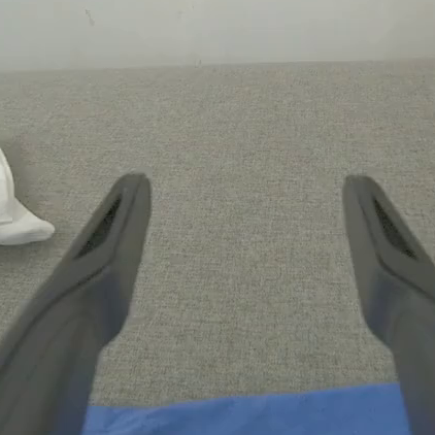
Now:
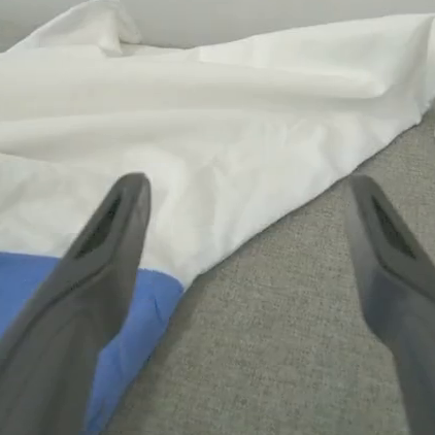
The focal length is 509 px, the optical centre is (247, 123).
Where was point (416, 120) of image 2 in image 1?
[320, 85]
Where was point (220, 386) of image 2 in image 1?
[215, 251]
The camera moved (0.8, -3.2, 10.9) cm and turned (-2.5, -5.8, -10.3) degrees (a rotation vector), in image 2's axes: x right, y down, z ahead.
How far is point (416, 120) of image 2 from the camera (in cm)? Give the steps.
In image 1: (320, 85)
Lens distortion: small
With the camera's turn undone = (320, 85) rotated by (2.5, 5.8, 10.3) degrees = (381, 80)
Shift in y = 80 − 120 = -40 px
Pixels from centre = 80 − 123 = -43 px
Depth = (focal length × move down − pixels from centre × move ahead) ÷ shift = (509 × (-3.2) − (-43) × 10.9) ÷ (-40) = (-1628.8 − (-468.7)) ÷ (-40) = -1160.1 ÷ (-40) = 29.0 cm
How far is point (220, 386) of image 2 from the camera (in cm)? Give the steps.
In image 1: (215, 251)
Lens distortion: small
With the camera's turn undone = (215, 251) rotated by (2.5, 5.8, 10.3) degrees = (246, 224)
Shift in y = 224 − 386 = -162 px
Pixels from centre = 224 − 123 = 101 px
Depth = (focal length × move down − pixels from centre × move ahead) ÷ shift = (509 × (-3.2) − 101 × 10.9) ÷ (-162) = (-1628.8 − 1100.9) ÷ (-162) = -2729.7 ÷ (-162) = 16.8 cm
